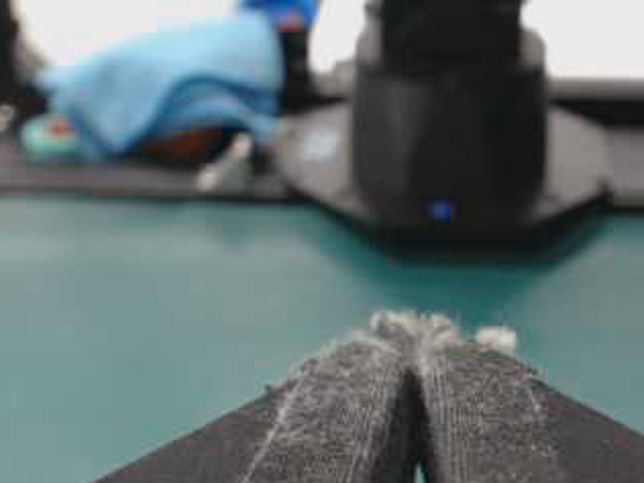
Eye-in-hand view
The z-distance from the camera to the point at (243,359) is 68.2 centimetres.
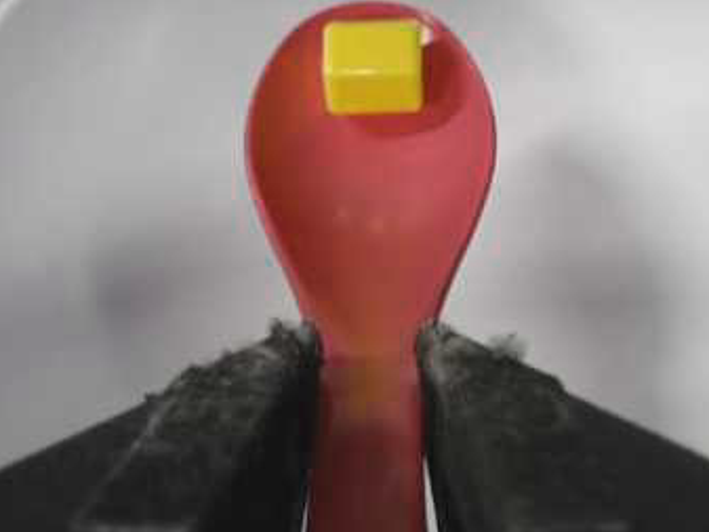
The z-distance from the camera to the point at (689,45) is 24.6 centimetres.
